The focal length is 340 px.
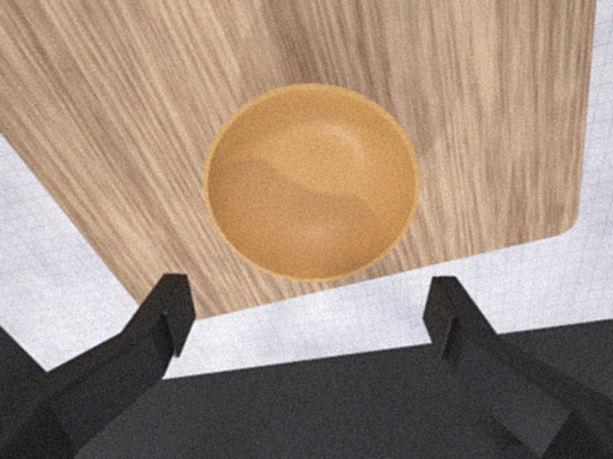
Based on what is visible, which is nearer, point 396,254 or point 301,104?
point 301,104

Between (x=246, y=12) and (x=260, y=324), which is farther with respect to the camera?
(x=260, y=324)

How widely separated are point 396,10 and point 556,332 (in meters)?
1.941

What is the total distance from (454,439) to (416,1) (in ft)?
8.493

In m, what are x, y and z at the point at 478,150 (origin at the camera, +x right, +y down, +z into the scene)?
(0.116, -0.054, 0.228)

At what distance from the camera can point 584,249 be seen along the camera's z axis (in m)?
0.268

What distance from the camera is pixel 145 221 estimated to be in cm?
26.5

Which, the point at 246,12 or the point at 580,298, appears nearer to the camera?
the point at 246,12

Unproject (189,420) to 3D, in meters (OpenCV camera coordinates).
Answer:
(-0.730, 1.194, 2.104)

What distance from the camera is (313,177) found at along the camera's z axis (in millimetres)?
237

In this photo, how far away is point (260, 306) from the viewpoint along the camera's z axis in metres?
0.309

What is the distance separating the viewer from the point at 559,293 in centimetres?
29.2

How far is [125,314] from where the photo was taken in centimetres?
32.0

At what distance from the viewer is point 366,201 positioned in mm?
239

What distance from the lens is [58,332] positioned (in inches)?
13.21

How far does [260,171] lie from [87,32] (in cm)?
12.8

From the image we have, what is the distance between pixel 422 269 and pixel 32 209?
315 mm
